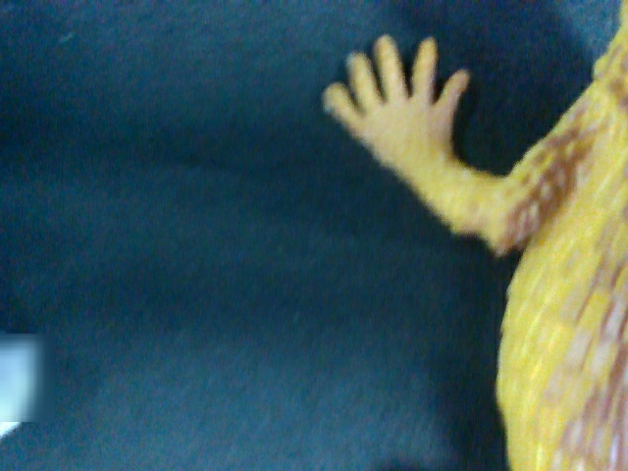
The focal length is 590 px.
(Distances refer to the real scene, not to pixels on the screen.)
| Euclidean the spot at pixel (183,441)–the spot at pixel (35,226) | 4.9 centimetres |
| the spot at pixel (14,389) observed depth | 10.6 centimetres |
| the spot at pixel (569,46) camera depth | 10.8 centimetres |
| spatial distance the spot at pixel (14,389) to the spot at pixel (569,46) | 11.6 centimetres |
| distance from camera to the spot at pixel (281,403) | 11.2 centimetres |
| the spot at pixel (246,202) depth from viewpoint | 11.1 centimetres |
| depth reading for the spot at pixel (183,441) | 11.3 centimetres |
